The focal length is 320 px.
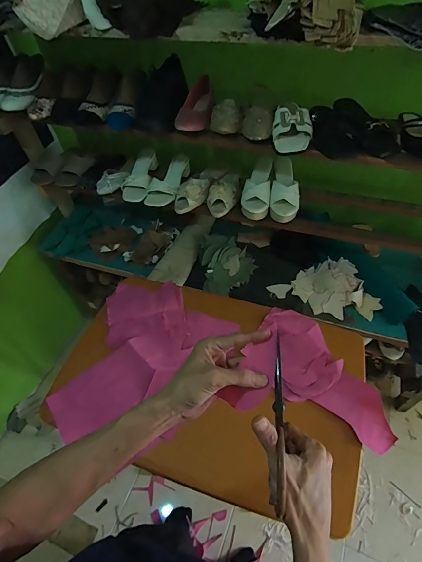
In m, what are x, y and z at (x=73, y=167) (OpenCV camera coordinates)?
(-0.502, -0.415, 1.181)

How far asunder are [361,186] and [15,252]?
133.0 centimetres

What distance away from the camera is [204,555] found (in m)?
1.194

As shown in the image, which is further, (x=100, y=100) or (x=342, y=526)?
(x=100, y=100)

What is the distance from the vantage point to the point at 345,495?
0.672 metres

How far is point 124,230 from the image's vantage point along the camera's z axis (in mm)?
1328

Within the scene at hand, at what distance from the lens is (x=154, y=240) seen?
1229 mm

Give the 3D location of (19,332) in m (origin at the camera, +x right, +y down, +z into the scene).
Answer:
(-0.821, 0.222, 1.388)

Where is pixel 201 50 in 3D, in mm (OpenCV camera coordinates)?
(-28, -673, 947)

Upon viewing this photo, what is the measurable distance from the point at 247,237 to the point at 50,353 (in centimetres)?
108.7

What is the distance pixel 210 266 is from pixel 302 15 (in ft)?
2.377

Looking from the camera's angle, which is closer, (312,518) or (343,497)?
(312,518)

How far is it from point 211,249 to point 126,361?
490mm

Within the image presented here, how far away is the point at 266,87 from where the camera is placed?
984 mm

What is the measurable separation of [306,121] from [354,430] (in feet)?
2.400

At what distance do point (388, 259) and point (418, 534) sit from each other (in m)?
1.003

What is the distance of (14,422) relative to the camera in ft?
5.034

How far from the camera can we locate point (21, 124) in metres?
1.070

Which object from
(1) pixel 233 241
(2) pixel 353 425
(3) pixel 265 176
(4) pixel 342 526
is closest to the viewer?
(4) pixel 342 526

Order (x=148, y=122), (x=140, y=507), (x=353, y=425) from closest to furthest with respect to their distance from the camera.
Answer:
(x=353, y=425) → (x=148, y=122) → (x=140, y=507)

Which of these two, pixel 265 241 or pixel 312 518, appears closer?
pixel 312 518

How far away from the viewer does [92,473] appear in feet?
1.254

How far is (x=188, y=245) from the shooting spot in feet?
3.928
